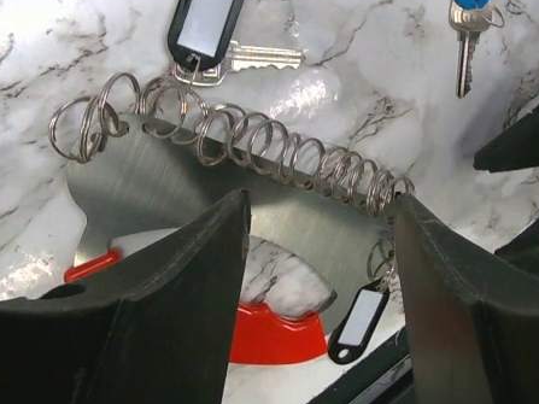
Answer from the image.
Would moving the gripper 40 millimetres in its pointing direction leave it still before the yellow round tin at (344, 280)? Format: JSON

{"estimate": null}

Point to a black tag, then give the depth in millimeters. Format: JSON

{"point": [208, 11], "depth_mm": 178}

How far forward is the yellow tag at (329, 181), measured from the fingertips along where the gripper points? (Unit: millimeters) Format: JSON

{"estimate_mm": null}

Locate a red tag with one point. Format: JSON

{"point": null}

